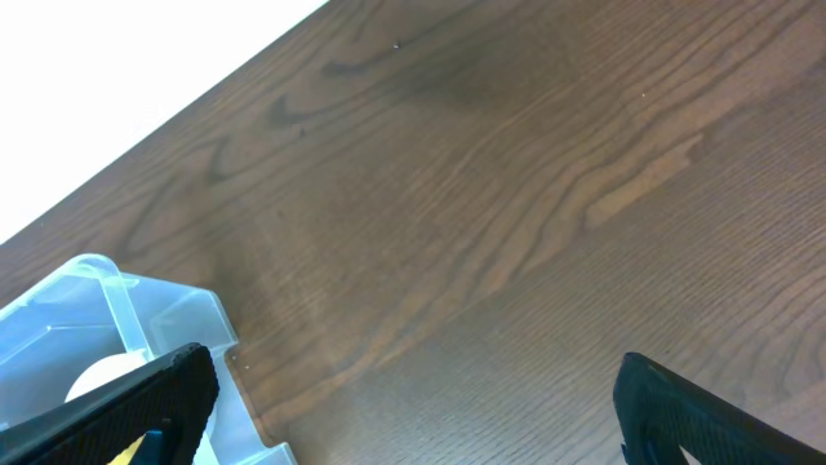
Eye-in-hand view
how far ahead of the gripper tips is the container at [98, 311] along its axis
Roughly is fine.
9in.
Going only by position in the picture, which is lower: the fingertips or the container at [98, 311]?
The fingertips.
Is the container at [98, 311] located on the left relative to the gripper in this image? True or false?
True.
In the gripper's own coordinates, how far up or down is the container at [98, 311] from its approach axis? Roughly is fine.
Down 6in.
